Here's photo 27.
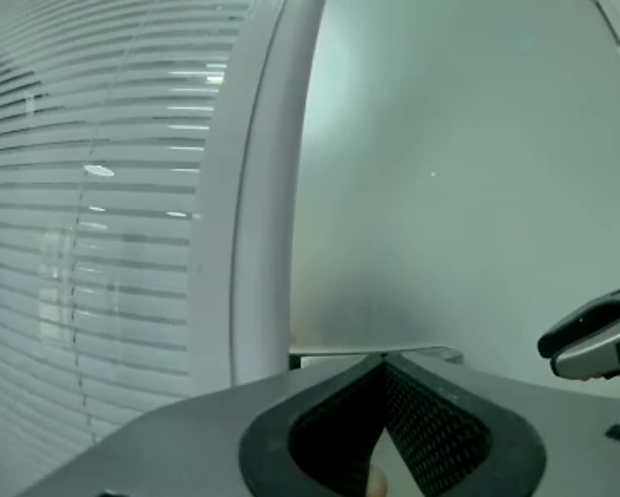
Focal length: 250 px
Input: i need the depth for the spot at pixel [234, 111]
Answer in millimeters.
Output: 195 mm
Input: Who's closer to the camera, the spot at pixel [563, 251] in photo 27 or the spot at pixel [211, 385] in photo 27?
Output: the spot at pixel [211, 385] in photo 27
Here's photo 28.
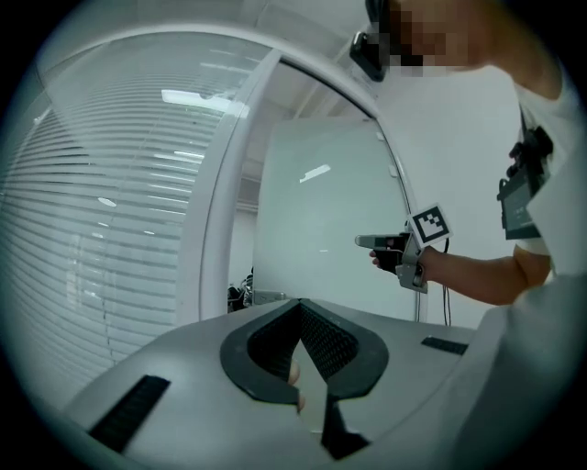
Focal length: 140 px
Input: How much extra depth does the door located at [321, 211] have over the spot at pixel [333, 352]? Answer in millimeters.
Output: 662 mm
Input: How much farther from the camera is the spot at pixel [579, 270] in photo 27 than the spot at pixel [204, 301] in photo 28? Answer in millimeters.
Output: 73 mm
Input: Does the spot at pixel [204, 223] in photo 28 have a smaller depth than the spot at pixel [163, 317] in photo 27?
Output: yes
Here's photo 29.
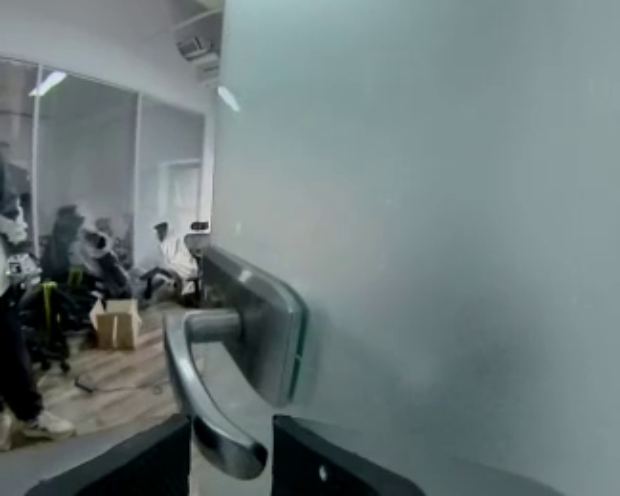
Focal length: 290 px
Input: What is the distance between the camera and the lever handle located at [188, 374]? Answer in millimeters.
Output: 104 mm
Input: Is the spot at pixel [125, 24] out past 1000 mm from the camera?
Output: yes
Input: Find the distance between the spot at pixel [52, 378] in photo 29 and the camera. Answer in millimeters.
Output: 1252 mm
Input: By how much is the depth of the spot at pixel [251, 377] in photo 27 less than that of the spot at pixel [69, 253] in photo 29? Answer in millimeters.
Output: 2209 mm
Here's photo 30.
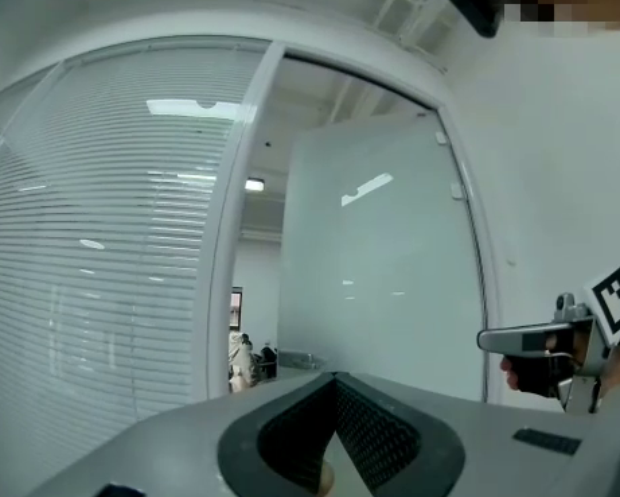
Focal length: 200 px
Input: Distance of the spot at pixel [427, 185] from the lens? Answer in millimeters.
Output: 802 mm
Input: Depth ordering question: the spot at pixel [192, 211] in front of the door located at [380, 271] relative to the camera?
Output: yes
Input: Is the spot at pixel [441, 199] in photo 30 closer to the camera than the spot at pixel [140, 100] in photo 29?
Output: yes
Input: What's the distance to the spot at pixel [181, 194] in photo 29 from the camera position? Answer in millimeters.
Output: 3703 mm
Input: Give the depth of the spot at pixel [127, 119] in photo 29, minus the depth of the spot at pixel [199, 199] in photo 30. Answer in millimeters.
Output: 2412 mm
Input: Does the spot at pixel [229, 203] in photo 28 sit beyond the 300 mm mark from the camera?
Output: no
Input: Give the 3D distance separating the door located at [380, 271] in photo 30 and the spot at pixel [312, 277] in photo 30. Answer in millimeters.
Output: 294 mm
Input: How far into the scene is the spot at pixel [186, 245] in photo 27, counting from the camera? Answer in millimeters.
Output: 200 mm
